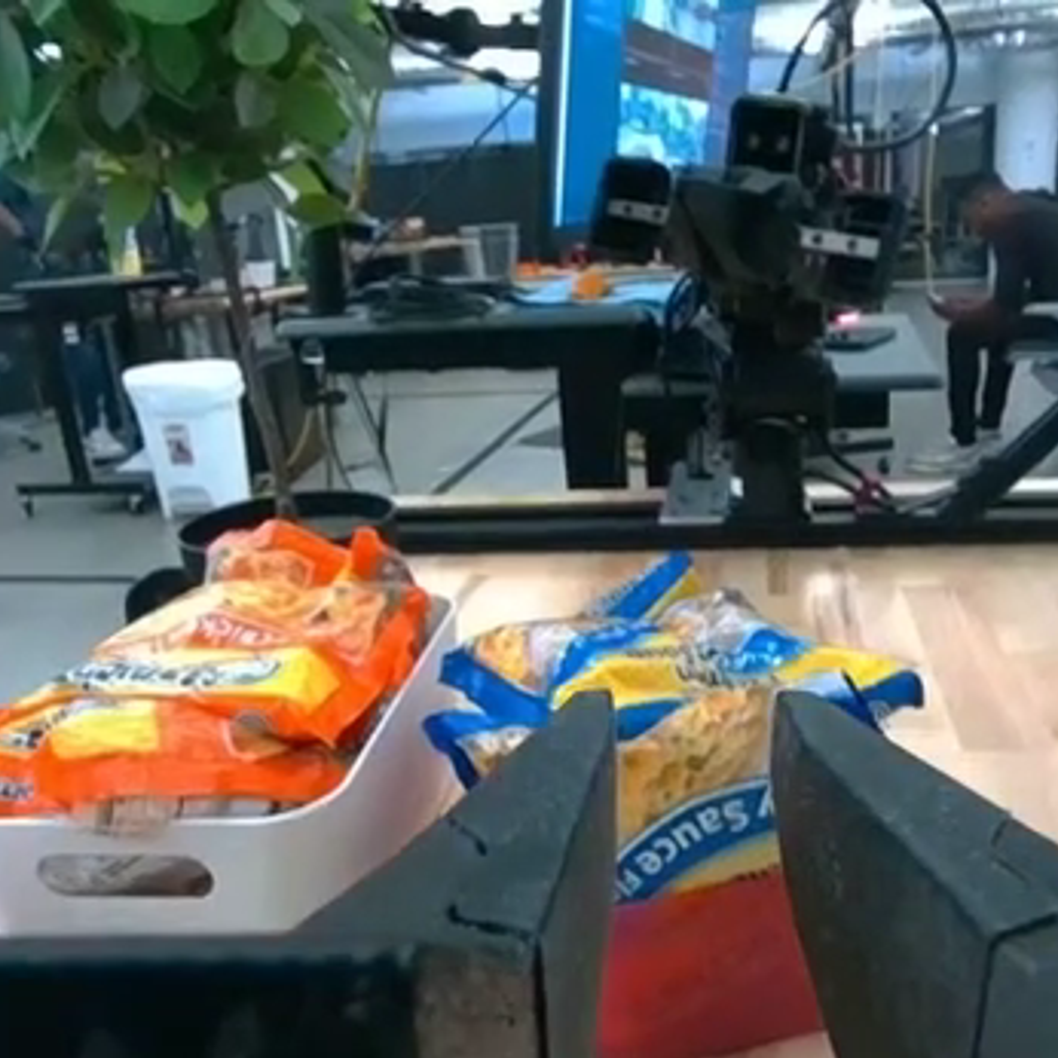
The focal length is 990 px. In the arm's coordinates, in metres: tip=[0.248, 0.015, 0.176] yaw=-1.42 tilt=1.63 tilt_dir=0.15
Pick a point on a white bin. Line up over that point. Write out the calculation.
White bin: at (322, 827)
Where the gripper would land: below the image
Offset right in the image ≈ -0.106 m
Offset up in the image ≈ 0.172 m
Image right, in the arm's axes = (cos(yaw), sin(yaw)) = (cos(-1.42), sin(-1.42)) = (0.150, -0.989)
Image up, in the arm's axes = (-sin(yaw), cos(yaw)) = (0.989, 0.150)
Move = offset right × image right + offset up × image up = -0.106 × (0.150, -0.989) + 0.172 × (0.989, 0.150) = (0.154, 0.131) m
New position = tip + move = (0.248, 0.015) + (0.154, 0.131) = (0.402, 0.146) m
Length of the move = √(0.154² + 0.131²) = 0.202 m
Already lined up (within 0.02 m)? 0.202 ≥ 0.02, so no
